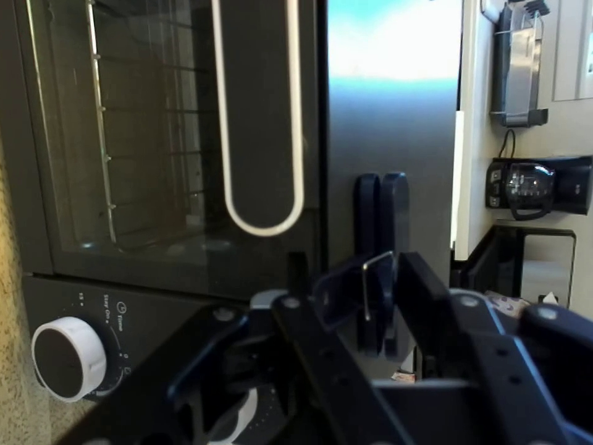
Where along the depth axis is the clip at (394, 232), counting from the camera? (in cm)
Its depth is about 18.6 cm.
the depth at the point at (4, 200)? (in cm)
The point at (4, 200) sits about 26.1 cm away.
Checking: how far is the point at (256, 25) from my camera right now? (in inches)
I'd estimate 5.1 in.
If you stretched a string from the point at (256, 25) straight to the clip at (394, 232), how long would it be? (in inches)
Roughly 3.8 in.
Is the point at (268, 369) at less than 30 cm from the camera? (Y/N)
Y
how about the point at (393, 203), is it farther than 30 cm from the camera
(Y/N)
N
